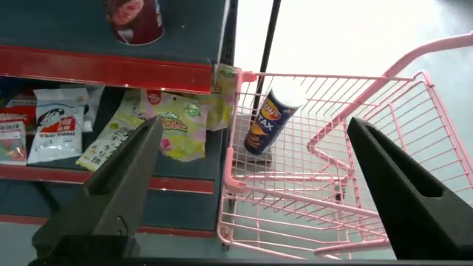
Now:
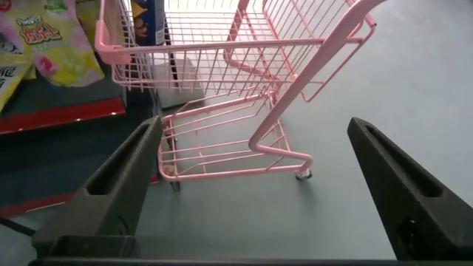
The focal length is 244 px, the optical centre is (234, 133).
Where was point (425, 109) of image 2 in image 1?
out of view
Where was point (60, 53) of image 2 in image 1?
[180, 139]
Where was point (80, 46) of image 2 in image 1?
[197, 138]
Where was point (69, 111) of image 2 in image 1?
[169, 183]
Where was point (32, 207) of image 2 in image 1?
hidden
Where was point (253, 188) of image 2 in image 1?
out of view
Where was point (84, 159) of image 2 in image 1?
[155, 198]
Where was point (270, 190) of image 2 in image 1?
out of view
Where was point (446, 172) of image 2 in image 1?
out of view
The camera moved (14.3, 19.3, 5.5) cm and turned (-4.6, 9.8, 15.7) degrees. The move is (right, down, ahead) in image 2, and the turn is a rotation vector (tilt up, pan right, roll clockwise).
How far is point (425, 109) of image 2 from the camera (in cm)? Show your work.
Same point in image 1: out of view, so can't triangulate
Depth by eye ≈ 140.8 cm
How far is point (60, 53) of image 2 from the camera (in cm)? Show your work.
Same point in image 1: (180, 139)
Lens distortion: small
With the camera's turn undone = (180, 139) rotated by (4.6, -9.8, -15.7) degrees = (136, 140)
Parallax in y = 140 - 53 = 87 px
Pixels from centre = 140 - 133 = 7 px
Depth = (focal length · move down - pixels from centre · move ahead) / parallax = (244 · 19.3 - 7 · 5.5) / 87 = (4709.2 - 38.5) / 87 = 4670.7 / 87 = 53.7 cm
